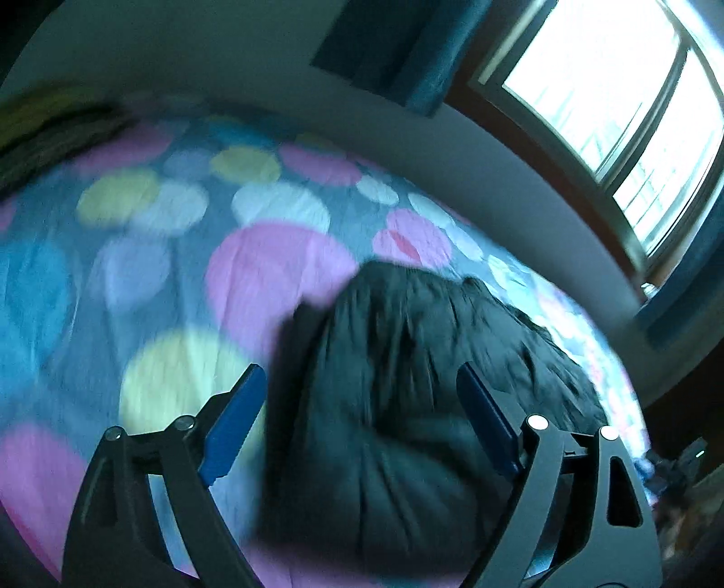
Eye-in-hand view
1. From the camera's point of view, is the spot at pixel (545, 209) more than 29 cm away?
yes
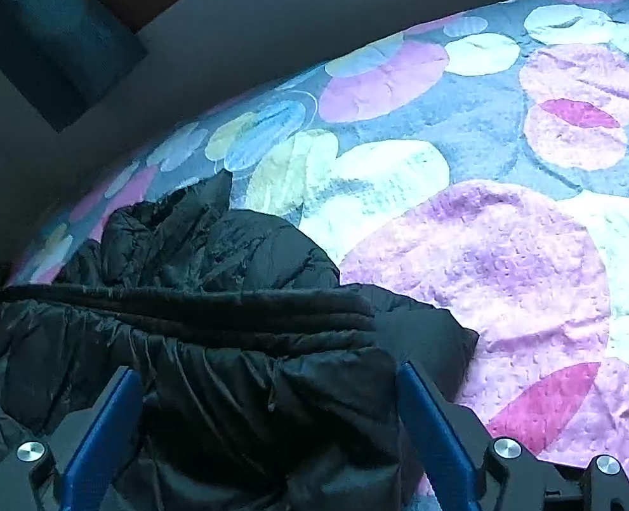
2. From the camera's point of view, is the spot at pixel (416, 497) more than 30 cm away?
no
